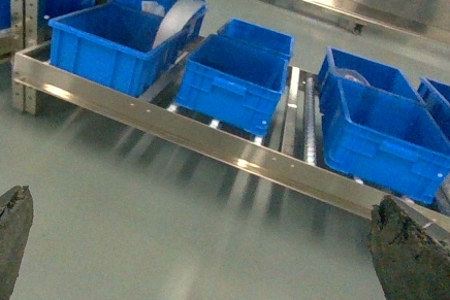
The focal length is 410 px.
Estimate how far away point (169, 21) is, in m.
1.60
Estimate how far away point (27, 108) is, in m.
1.64
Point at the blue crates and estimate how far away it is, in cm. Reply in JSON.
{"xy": [233, 84], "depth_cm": 126.2}
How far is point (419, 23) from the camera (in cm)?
92.0
